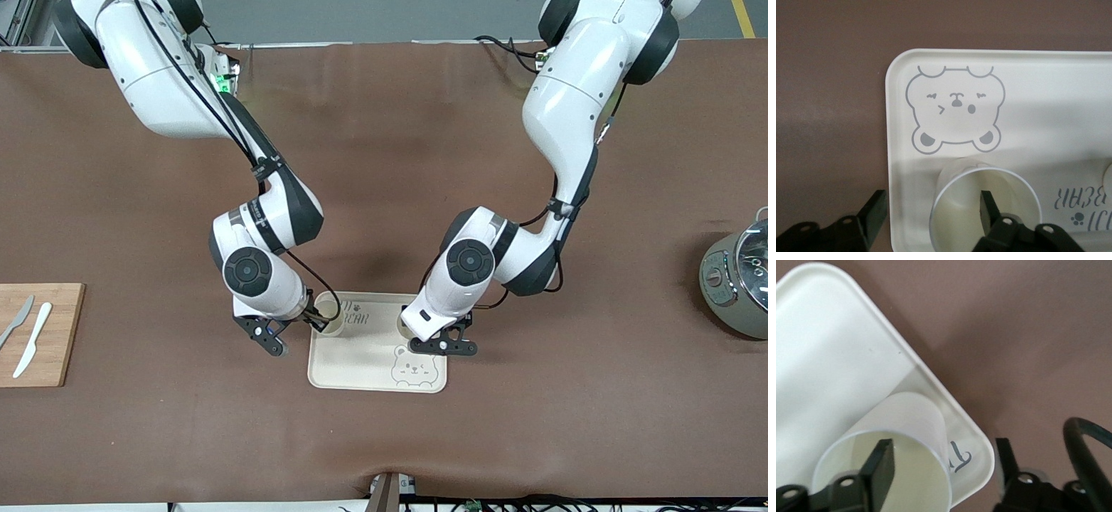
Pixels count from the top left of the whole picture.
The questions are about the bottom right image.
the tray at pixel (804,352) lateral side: left
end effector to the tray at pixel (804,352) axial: 2.7 inches
